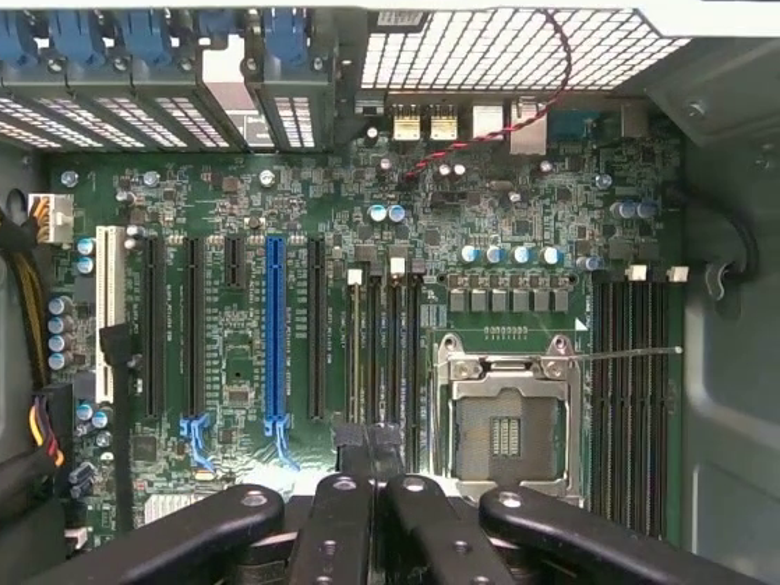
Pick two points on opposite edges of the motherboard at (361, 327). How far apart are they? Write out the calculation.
True size: about 31.6 cm
Edge pixels: (50, 330), (680, 324)
Apparent size = sqrt((680 - 50)^2 + (330 - 324)^2) = 630 px
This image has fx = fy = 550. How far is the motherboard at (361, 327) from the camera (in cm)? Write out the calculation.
Distance from the camera = focal length * true size / apparent size = 550 * 31.6 / 630 = 27.6 cm
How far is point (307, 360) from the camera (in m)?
0.28
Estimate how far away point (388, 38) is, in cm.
18.5
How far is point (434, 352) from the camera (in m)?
0.28
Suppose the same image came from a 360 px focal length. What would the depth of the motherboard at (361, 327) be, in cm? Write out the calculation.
Distance from the camera = focal length * true size / apparent size = 360 * 31.6 / 630 = 18.1 cm
